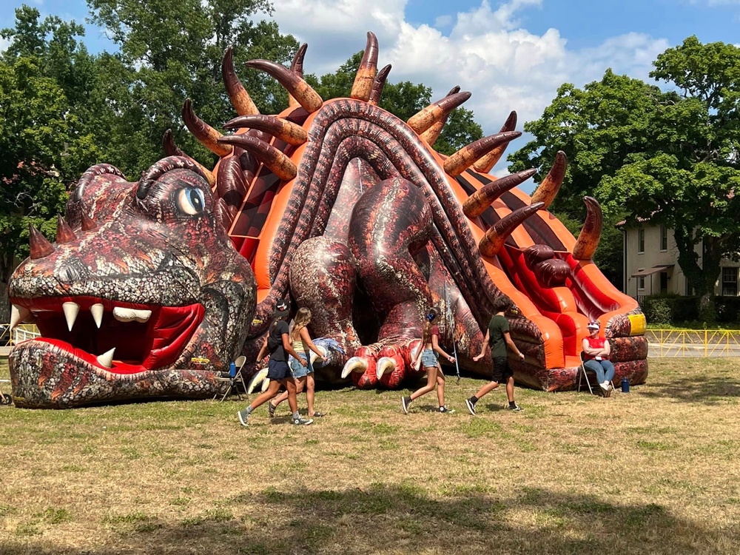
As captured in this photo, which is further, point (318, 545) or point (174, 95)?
point (174, 95)

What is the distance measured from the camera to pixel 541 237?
37.9ft

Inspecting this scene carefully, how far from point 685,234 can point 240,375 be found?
24.8m

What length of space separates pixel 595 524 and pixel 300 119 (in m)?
8.50

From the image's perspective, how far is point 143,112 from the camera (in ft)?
92.0

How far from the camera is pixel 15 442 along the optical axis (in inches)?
242

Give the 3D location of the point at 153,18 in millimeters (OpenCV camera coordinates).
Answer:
(-8314, -9963, 29031)

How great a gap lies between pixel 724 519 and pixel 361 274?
631 cm

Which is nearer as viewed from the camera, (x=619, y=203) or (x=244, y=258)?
(x=244, y=258)

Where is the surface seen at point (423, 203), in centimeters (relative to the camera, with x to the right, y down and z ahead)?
(74, -103, 1045)

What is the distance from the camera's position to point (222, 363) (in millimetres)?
8438

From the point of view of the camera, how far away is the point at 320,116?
10953mm

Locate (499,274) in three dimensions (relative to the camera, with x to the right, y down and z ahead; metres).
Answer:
(1.83, -0.05, 10.70)

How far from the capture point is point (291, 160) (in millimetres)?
10477

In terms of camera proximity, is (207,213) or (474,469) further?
(207,213)

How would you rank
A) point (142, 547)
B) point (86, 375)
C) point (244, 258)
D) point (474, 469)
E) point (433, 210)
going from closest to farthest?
point (142, 547), point (474, 469), point (86, 375), point (244, 258), point (433, 210)

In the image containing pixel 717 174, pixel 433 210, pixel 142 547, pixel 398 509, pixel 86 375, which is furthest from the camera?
pixel 717 174

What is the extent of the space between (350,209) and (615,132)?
19.0 meters

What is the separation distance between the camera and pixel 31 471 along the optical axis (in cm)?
518

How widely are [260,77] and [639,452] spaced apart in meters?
26.5

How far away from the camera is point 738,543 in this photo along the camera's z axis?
3699 mm

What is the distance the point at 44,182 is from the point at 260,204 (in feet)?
41.7

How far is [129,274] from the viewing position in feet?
25.2
